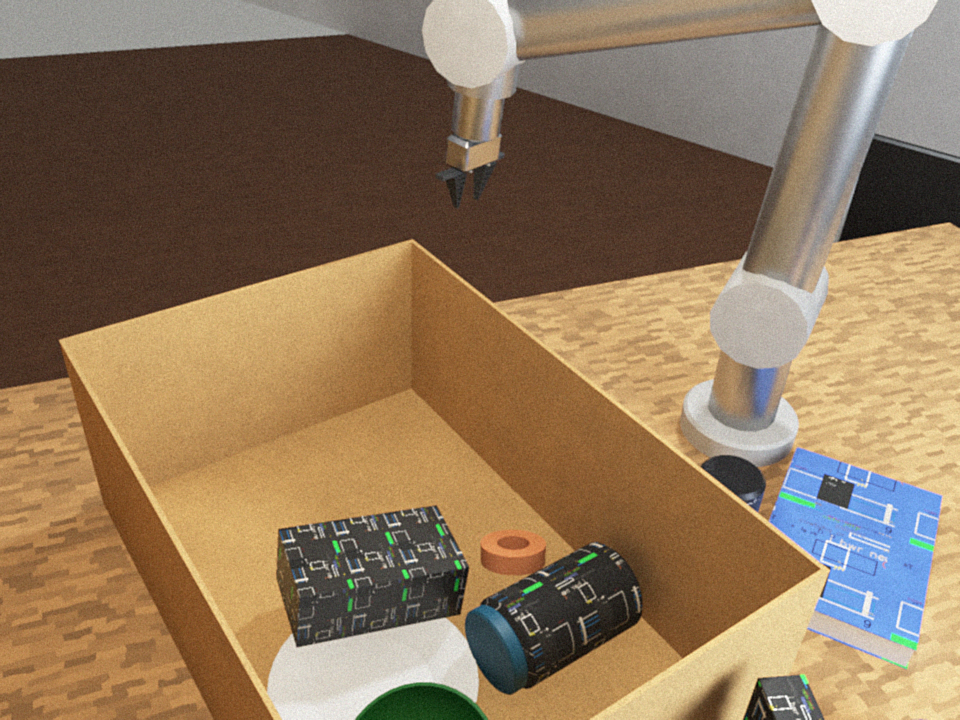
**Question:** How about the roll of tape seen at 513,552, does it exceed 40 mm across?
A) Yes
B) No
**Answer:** A

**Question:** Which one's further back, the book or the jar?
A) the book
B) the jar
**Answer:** A

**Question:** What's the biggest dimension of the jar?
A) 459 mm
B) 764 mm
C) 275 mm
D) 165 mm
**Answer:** D

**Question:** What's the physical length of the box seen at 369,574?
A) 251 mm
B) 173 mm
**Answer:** B

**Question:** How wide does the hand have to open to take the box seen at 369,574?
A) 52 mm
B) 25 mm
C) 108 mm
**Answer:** C

